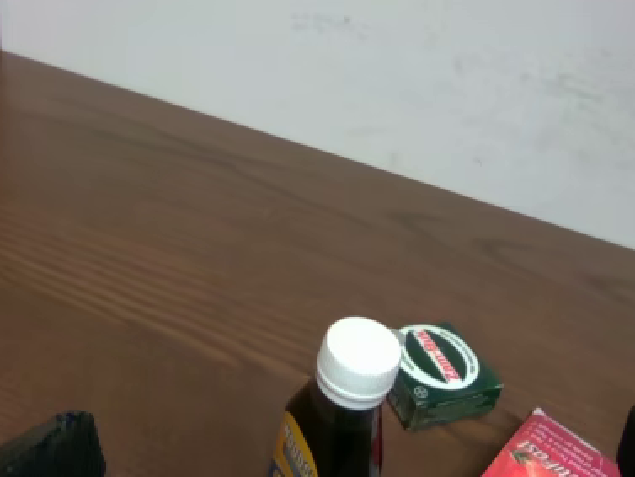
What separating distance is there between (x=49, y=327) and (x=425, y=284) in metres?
0.273

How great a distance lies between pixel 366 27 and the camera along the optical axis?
55.1cm

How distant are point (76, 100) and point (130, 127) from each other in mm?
81

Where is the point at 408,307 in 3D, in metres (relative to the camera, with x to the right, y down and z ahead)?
(0.070, 0.053, 0.416)

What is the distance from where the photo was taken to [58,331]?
32.6 cm

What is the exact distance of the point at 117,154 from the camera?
52.3cm

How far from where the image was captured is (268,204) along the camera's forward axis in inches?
19.75

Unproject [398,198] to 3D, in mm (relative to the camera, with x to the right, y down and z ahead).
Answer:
(85, -42, 565)

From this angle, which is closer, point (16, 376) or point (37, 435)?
point (37, 435)

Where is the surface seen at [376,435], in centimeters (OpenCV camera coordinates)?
(2.3, 7.6, 21.0)

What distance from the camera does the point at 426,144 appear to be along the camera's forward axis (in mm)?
589

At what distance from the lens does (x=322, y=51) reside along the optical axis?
57.4 cm

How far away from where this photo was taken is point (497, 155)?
574 millimetres

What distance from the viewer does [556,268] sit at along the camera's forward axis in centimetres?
51.1

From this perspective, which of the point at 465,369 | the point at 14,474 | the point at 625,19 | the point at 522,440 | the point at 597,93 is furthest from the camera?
the point at 597,93

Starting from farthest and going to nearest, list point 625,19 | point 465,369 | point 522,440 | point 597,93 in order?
point 597,93, point 625,19, point 465,369, point 522,440

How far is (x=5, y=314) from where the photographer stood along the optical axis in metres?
0.330

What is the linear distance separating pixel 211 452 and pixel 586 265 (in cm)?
41.7

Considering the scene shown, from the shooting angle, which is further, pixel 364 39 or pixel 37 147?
pixel 364 39

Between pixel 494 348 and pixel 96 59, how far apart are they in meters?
0.548

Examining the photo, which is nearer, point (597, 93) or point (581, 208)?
point (597, 93)

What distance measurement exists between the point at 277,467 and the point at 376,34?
1.455 ft

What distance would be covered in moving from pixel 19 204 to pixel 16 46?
0.351 metres
